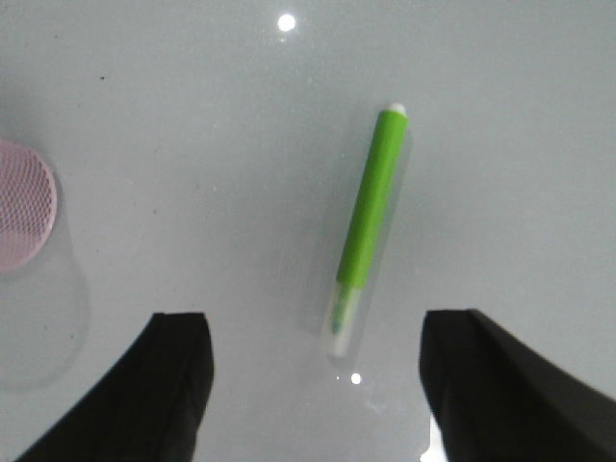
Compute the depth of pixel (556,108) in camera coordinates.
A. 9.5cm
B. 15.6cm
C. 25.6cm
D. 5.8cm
C
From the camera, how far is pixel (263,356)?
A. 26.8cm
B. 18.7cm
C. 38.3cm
A
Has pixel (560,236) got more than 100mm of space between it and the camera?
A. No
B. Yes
B
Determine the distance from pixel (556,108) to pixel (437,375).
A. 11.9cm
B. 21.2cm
B
